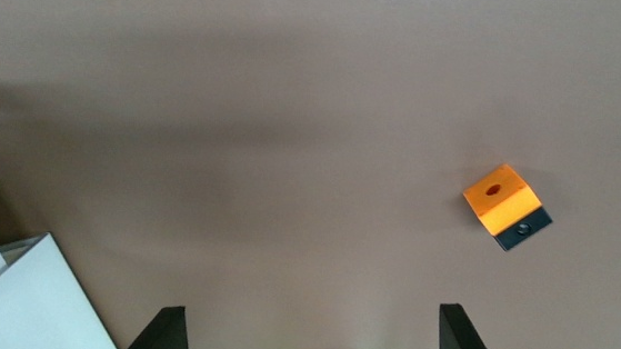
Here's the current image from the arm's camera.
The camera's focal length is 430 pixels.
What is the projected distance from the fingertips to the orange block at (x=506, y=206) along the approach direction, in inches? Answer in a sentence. The axial distance from the jaws to the orange block at (x=506, y=206) is 14.0 in.
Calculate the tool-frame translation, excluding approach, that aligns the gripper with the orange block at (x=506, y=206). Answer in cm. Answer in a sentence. The alignment correction needed for the orange block at (x=506, y=206) in the gripper's frame is 21.6 cm right and 4.6 cm down.
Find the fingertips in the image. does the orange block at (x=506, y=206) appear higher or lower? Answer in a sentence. In the image, the orange block at (x=506, y=206) appears higher than the fingertips.
